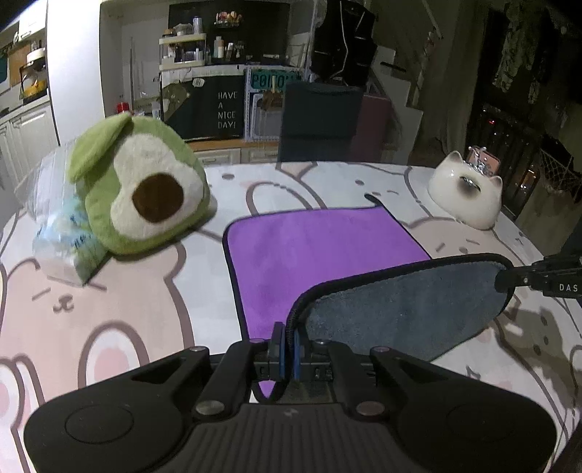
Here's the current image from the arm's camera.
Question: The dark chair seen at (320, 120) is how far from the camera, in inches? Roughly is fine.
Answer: 43 inches from the camera.

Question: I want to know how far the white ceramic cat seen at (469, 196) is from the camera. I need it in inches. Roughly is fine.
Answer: 18 inches.

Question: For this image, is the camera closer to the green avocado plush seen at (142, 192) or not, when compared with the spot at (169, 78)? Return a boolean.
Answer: true

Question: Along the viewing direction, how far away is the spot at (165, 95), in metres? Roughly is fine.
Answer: About 1.51 metres from the camera.

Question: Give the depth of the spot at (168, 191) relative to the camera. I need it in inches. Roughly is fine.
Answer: I'd say 12 inches.

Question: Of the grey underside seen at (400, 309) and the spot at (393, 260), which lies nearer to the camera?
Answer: It looks like the grey underside seen at (400, 309) is nearer.

